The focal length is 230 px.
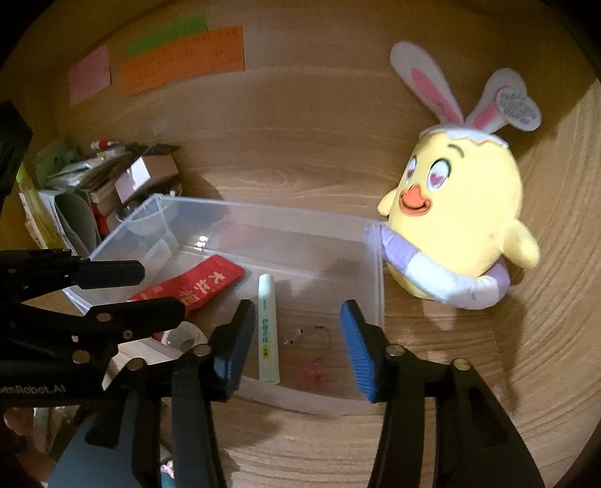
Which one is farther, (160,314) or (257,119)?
(257,119)

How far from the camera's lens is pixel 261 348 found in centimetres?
17.1

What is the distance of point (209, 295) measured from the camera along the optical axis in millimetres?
215

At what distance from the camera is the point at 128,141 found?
27.7 cm

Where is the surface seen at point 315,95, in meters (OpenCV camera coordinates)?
(0.022, -0.179, 0.225)

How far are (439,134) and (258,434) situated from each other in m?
0.286

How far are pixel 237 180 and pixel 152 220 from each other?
0.432ft

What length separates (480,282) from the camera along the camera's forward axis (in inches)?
5.47

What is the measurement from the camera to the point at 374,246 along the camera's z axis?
187 millimetres

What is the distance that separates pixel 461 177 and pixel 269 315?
196 mm

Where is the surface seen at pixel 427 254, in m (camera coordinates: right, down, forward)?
(0.104, 0.003, 0.164)

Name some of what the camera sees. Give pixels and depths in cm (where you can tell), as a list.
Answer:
- pale green tube (268, 327): 18.4 cm
- yellow bunny-eared plush chick (455, 233): 14.8 cm
- red envelope (195, 285): 22.5 cm
- clear plastic bin (263, 214)
- small pink keychain charm (314, 372): 16.9 cm
- white tape roll (184, 338): 17.1 cm

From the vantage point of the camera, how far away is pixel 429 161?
0.545 feet

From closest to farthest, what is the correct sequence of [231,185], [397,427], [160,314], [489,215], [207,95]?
[397,427] < [160,314] < [489,215] < [207,95] < [231,185]

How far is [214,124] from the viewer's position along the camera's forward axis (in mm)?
261

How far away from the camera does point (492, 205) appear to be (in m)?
0.128

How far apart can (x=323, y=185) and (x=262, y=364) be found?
0.231 metres

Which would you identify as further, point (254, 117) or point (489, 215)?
point (254, 117)
